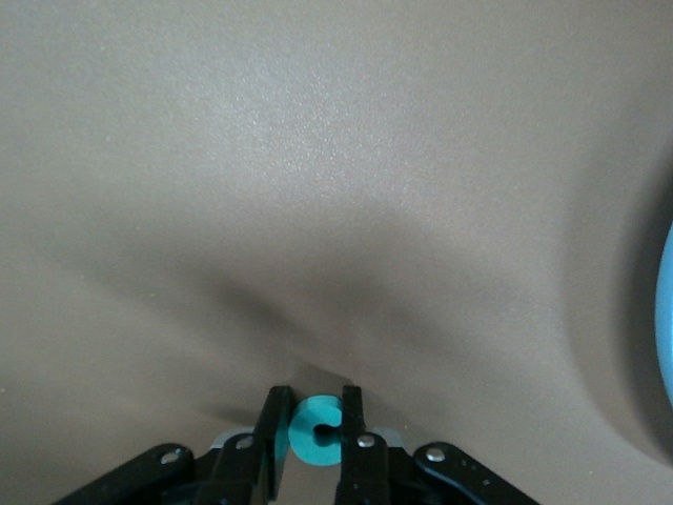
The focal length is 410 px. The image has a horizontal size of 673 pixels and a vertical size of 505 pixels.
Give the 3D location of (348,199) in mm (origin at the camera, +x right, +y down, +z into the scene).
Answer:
(3, -22, 153)

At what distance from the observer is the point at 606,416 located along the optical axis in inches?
6.65

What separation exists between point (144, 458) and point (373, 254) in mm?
98

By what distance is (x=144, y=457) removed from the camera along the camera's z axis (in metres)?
0.11

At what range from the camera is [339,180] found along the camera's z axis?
15.2 cm

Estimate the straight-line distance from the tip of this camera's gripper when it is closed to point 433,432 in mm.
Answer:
50

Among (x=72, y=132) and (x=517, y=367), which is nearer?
(x=72, y=132)

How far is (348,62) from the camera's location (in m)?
0.15

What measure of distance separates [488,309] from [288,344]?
8.0 centimetres

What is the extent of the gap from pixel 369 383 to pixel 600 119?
0.441ft

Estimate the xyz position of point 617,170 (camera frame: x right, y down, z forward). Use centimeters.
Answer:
(10.7, -3.3, 15.5)

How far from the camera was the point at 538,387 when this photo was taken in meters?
0.17

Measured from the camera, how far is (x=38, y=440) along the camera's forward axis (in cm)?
15.7

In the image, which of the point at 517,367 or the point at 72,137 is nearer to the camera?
the point at 72,137

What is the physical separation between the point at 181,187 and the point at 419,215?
0.291 ft

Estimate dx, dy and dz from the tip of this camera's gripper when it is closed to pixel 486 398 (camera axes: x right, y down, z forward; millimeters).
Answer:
(70, -4, 2)

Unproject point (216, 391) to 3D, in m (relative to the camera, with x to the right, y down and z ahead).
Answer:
(-0.048, 0.053, 0.159)

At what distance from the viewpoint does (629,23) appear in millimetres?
148

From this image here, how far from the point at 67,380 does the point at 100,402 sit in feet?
0.05

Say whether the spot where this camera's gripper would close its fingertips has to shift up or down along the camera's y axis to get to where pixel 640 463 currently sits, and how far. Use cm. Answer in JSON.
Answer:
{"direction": "down", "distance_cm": 2.5}

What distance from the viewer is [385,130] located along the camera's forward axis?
0.15m

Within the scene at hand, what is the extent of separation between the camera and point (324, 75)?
14.7cm

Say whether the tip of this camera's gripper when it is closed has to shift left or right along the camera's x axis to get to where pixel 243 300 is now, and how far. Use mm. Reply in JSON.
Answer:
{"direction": "left", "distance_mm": 26}

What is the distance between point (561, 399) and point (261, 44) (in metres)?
0.18
